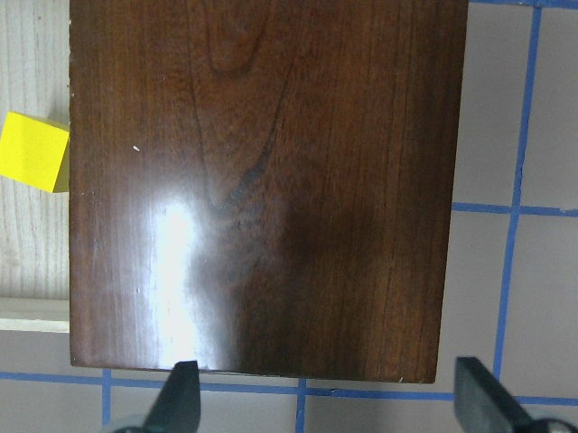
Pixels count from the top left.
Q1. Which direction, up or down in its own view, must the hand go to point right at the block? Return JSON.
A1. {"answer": "up"}

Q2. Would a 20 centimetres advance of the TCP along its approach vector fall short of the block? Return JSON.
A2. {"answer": false}

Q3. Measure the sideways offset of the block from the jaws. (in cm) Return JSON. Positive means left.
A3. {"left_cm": 21.0}

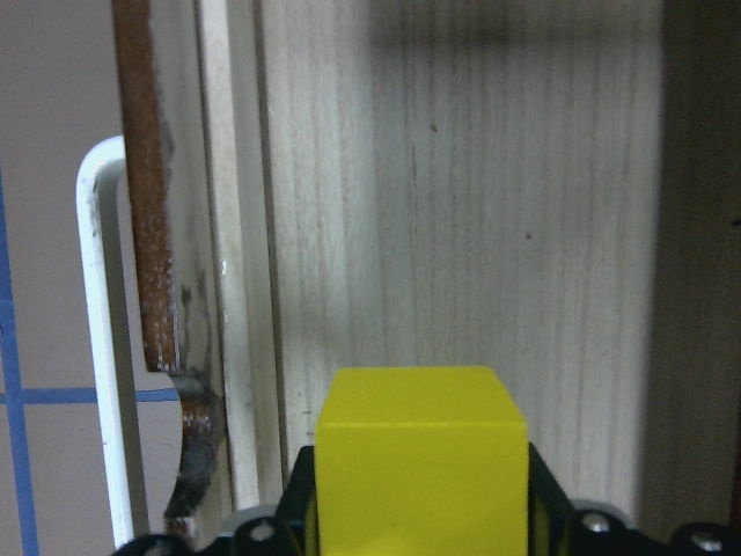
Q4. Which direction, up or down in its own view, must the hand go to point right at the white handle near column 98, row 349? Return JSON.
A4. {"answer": "up"}

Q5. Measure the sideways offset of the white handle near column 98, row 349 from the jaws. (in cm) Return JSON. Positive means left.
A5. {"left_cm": 10.3}

